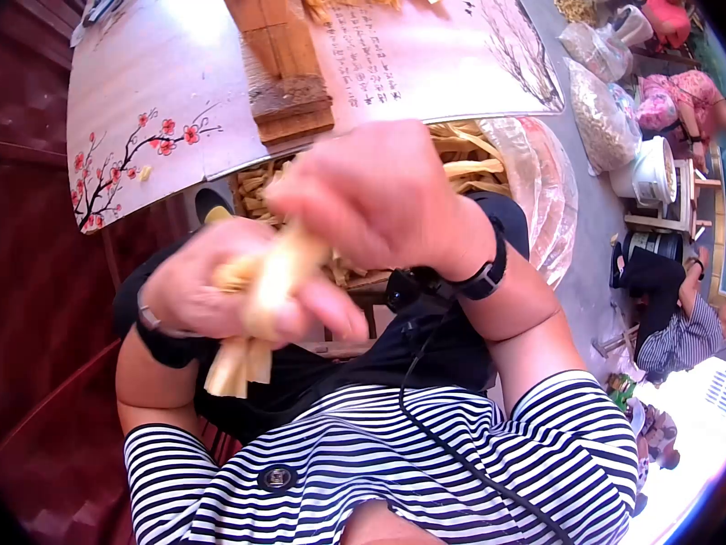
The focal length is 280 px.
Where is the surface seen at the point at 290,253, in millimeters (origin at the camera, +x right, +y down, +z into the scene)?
(-33, -8, 122)

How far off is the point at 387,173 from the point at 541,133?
0.45 metres

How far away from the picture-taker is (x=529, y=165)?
1.119 ft

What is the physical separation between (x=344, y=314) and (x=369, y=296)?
0.13 m

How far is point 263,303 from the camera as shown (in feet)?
0.38

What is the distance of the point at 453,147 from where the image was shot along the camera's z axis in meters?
0.39

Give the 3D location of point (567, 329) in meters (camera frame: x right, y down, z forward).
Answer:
(0.220, 0.065, 0.237)

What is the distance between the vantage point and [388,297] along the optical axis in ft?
0.72

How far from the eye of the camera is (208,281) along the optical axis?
0.12 meters

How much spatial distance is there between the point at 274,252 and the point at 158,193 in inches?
6.66

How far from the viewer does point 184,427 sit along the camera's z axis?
211 millimetres

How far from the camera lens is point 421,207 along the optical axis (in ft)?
0.38

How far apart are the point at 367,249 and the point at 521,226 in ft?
0.88

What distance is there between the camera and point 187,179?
0.636 feet

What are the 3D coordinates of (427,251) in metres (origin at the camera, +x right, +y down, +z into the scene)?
(0.032, -0.010, 0.137)

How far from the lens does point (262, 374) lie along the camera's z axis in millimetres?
146
